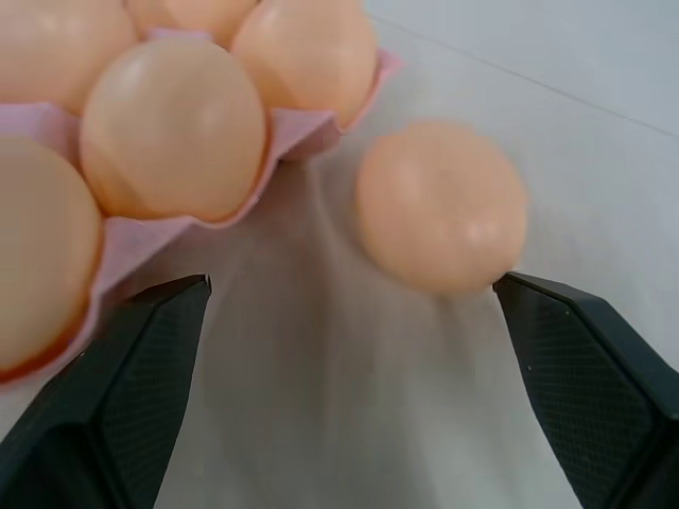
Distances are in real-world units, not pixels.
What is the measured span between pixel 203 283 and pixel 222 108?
35mm

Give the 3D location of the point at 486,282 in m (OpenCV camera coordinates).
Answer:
(0.035, 0.006, 0.095)

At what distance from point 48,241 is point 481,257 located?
0.272 ft

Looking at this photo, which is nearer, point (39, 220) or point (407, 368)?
point (39, 220)

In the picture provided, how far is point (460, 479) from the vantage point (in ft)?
0.29

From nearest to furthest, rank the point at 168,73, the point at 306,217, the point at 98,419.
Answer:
the point at 98,419, the point at 168,73, the point at 306,217

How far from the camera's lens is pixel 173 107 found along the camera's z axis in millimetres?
79

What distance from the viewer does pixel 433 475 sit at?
89 mm

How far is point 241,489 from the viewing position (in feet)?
0.27

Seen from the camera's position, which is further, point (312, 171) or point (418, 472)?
point (312, 171)

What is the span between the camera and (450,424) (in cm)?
9.5

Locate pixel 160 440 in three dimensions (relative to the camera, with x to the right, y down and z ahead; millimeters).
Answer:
(-29, 31, 70)

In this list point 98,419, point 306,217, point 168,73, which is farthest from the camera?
point 306,217

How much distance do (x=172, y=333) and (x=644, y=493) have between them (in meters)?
0.08

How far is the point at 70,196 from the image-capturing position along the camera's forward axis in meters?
0.07

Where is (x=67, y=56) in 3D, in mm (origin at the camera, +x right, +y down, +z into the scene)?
(-59, -44, 92)

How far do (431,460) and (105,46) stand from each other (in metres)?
0.12

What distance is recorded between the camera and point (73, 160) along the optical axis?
89 mm

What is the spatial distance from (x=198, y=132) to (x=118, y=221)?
23 mm

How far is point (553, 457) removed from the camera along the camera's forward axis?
0.09m

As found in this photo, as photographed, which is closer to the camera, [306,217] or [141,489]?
[141,489]

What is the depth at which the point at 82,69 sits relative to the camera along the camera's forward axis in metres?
0.09
